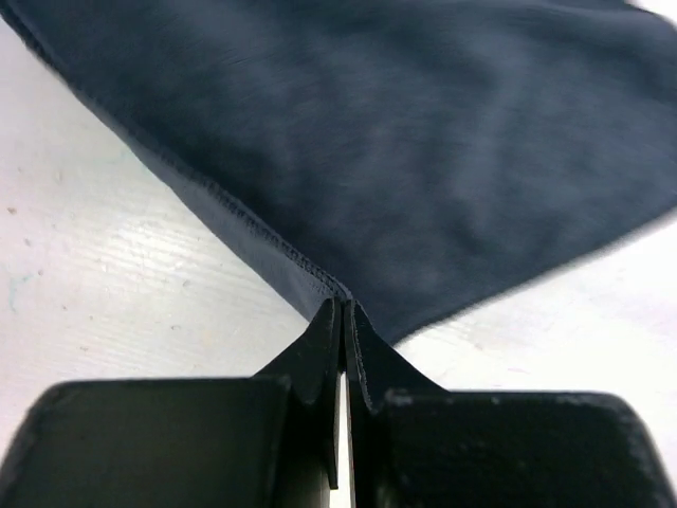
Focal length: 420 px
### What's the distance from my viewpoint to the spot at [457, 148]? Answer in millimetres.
The depth is 202mm.

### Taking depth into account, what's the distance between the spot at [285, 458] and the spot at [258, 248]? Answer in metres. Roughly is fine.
Estimated: 0.17m.

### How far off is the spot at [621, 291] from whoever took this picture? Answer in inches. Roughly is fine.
It's roughly 9in from the lens.

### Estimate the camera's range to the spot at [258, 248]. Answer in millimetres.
199mm or so.

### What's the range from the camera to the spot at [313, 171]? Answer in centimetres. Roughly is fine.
20cm from the camera.

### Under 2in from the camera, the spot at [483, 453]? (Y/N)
Y

